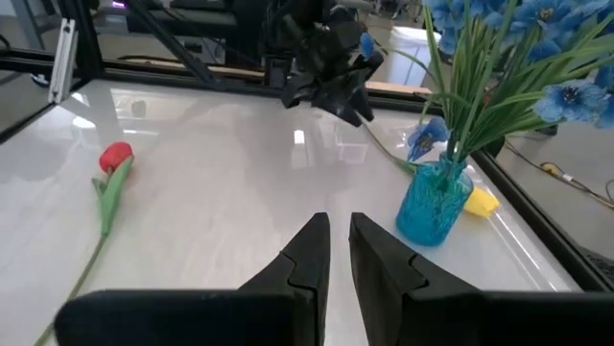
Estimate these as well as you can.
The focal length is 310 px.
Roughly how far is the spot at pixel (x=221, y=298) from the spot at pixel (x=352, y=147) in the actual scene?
51.4 cm or so.
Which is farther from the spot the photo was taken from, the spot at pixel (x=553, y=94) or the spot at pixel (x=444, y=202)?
The spot at pixel (x=444, y=202) is the farther one.
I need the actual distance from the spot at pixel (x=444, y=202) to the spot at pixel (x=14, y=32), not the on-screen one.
About 372.1 cm, straight-line.
